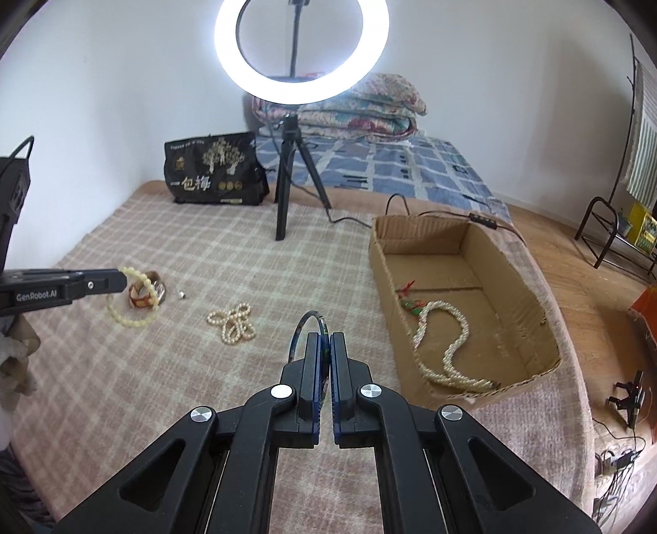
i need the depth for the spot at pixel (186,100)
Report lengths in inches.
24.9 in
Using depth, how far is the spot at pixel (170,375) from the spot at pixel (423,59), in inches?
65.8 in
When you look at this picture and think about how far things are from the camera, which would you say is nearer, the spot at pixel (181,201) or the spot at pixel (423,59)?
The spot at pixel (181,201)
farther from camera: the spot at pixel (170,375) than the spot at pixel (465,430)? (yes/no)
Yes
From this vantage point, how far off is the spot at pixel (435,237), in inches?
14.6 in
